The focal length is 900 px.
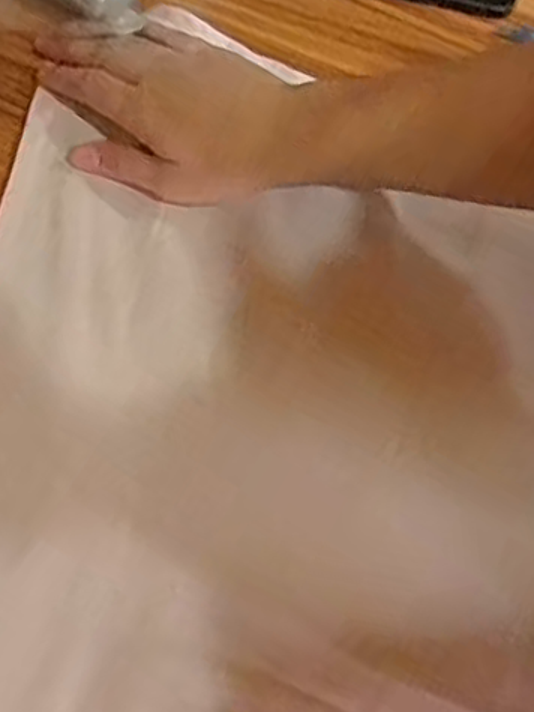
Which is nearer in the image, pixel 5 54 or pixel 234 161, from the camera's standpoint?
pixel 234 161

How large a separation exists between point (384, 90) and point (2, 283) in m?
0.25

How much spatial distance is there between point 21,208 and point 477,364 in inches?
11.25

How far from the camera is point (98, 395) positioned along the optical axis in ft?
1.69

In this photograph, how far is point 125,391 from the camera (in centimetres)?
51.5

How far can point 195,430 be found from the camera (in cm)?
51.3

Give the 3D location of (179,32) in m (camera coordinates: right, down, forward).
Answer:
(-0.055, -0.204, 0.550)

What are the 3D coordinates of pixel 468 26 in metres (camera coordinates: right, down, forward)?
(0.131, -0.215, 0.579)

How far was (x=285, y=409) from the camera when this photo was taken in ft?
1.69

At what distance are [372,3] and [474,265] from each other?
7.37 inches

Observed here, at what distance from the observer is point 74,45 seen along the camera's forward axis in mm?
540

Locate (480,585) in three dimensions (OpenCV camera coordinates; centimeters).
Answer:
(11.2, 12.0, 50.0)

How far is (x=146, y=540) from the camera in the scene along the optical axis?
19.66 inches

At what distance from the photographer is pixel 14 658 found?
0.49 meters

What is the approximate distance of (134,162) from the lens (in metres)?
0.52

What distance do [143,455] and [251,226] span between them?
14.6cm

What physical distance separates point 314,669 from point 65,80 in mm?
367

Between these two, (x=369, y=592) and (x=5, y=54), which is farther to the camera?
(x=5, y=54)

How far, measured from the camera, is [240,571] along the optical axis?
1.636 ft

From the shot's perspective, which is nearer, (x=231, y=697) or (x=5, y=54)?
(x=231, y=697)

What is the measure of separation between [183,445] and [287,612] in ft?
0.34
